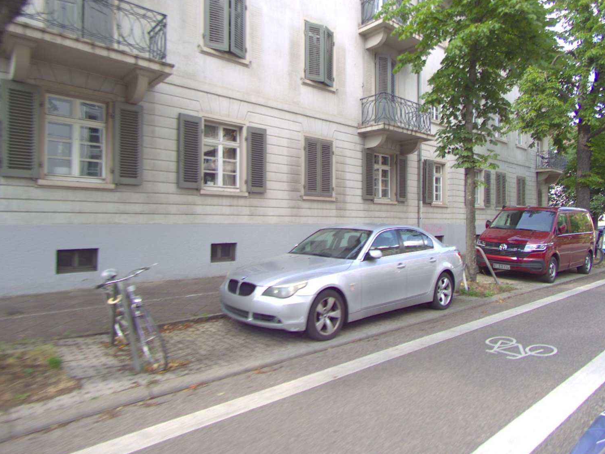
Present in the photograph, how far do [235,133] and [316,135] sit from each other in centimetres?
266

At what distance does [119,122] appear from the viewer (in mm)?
8255

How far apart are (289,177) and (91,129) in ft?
17.0

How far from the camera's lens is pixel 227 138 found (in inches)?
421

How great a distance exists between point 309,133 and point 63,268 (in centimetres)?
727

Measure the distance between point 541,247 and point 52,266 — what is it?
11.2 m

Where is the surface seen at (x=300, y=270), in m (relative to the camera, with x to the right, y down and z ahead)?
(-0.03, 0.54, 5.28)

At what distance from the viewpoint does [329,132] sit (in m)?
12.5

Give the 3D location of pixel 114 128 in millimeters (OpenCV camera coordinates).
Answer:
(-3907, -1961, 8193)

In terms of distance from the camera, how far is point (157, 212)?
8916 mm

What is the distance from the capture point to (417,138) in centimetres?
1433

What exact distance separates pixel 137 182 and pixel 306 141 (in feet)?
17.0

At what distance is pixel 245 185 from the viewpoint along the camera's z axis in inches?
411

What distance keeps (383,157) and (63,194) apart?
10.9m

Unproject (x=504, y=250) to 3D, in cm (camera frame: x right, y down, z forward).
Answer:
(589, 66, 1192)

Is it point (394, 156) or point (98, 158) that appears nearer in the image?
point (98, 158)

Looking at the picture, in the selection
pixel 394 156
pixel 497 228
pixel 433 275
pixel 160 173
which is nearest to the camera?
pixel 433 275

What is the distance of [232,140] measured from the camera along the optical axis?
1075 cm

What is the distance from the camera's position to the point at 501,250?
12.0 m

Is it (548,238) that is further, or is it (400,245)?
(548,238)

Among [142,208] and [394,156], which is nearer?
[142,208]

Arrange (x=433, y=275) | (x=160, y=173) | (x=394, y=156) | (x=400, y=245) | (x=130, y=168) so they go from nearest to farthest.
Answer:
(x=433, y=275) → (x=400, y=245) → (x=130, y=168) → (x=160, y=173) → (x=394, y=156)

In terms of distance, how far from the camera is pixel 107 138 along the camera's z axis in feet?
26.9
